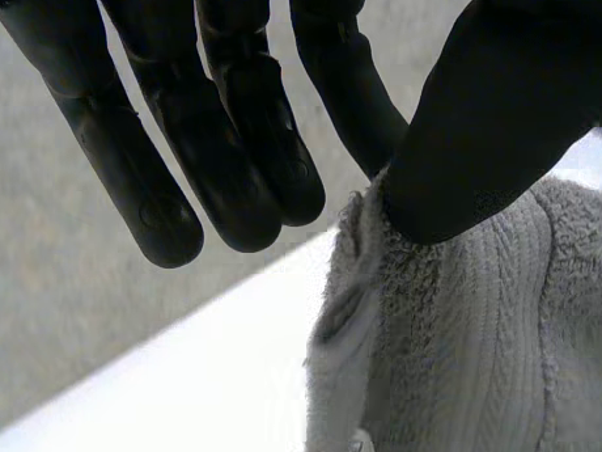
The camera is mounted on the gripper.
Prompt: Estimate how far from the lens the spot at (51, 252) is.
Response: 0.640 m

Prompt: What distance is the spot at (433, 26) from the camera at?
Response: 0.839 m

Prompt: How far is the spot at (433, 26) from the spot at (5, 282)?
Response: 0.724 m

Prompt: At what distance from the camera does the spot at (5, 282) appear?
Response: 0.622 m

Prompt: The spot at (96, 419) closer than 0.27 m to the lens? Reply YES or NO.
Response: NO

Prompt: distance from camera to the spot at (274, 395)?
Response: 0.492 m

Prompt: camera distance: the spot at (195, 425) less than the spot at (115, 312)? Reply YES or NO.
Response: YES

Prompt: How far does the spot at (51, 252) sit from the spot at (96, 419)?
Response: 0.214 m

